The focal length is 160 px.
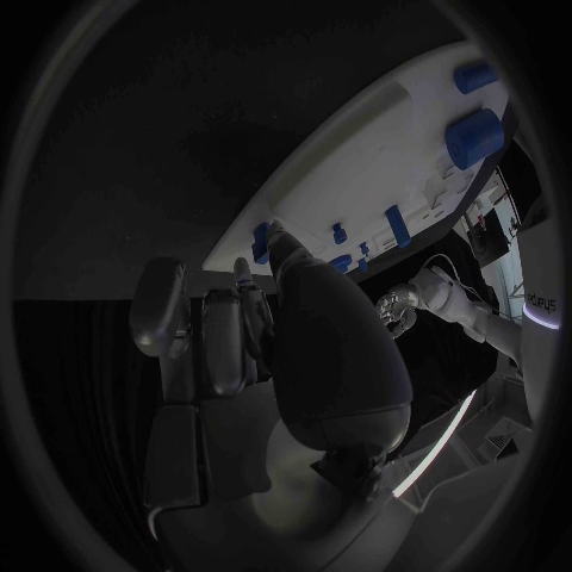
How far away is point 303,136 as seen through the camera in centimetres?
8.8

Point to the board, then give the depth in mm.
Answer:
(358, 168), 95 mm

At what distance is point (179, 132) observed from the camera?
2.43 inches

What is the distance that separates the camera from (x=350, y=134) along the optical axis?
2.90 inches

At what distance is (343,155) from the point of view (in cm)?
8.4

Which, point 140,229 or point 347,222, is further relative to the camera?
point 347,222

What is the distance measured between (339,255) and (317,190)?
198 mm

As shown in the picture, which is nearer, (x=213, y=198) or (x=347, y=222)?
(x=213, y=198)

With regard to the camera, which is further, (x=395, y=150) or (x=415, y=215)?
(x=415, y=215)

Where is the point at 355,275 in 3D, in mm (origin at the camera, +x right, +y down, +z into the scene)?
(257, -27, 523)

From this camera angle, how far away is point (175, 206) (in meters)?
0.103

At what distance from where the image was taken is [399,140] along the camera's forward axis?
0.074 metres

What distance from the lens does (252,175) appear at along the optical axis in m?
0.106

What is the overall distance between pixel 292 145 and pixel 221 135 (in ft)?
0.154

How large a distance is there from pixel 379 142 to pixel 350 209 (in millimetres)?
62

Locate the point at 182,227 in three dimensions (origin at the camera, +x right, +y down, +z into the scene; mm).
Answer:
(-88, -42, 123)

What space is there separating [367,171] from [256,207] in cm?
9.0

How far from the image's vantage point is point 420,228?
26.4 cm
